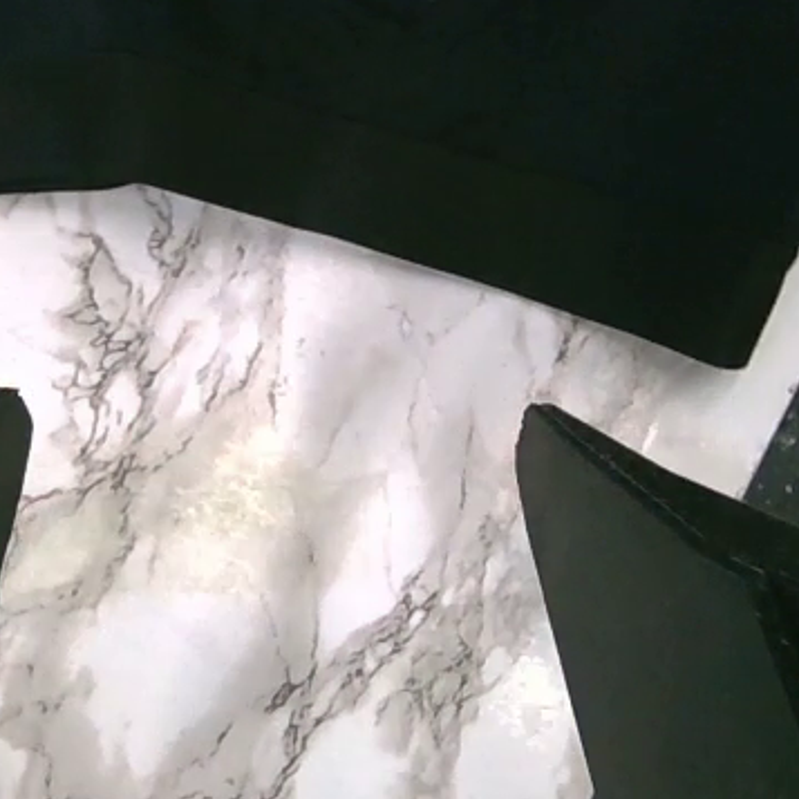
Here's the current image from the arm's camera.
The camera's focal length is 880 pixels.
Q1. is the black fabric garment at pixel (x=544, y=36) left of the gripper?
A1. no

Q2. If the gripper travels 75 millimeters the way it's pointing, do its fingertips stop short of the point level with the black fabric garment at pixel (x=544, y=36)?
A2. yes

